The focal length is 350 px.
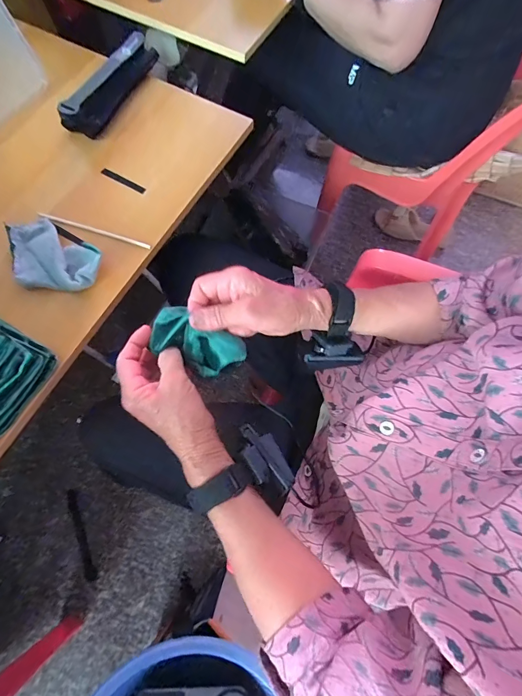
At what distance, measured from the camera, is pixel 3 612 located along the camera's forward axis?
0.743 meters

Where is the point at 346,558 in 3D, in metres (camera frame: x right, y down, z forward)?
(0.095, 0.234, 0.388)

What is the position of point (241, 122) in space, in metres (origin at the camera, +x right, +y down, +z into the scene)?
(-0.032, -0.360, 0.557)

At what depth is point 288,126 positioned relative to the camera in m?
1.088

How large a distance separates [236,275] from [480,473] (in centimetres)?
26.2

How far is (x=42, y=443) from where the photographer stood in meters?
0.854

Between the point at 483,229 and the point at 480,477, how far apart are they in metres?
1.083

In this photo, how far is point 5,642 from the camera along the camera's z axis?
0.722 m

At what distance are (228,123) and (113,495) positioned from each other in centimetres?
80.4

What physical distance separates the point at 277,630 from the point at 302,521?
14.1 cm

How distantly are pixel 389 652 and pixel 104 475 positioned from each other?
0.746 m

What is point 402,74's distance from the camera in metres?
0.570

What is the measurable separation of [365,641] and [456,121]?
851mm

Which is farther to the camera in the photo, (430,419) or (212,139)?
(212,139)

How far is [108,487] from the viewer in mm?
818

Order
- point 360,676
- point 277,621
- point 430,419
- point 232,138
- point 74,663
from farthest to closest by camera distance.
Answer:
1. point 74,663
2. point 232,138
3. point 430,419
4. point 277,621
5. point 360,676

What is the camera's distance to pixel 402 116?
682 mm

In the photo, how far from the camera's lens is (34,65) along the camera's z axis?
0.528m

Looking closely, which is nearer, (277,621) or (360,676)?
(360,676)

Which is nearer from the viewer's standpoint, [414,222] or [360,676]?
[360,676]

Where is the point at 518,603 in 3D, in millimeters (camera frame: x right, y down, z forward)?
(143, 142, 194)

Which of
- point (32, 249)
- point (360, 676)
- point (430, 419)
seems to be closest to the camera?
point (360, 676)

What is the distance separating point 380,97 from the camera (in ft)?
2.130
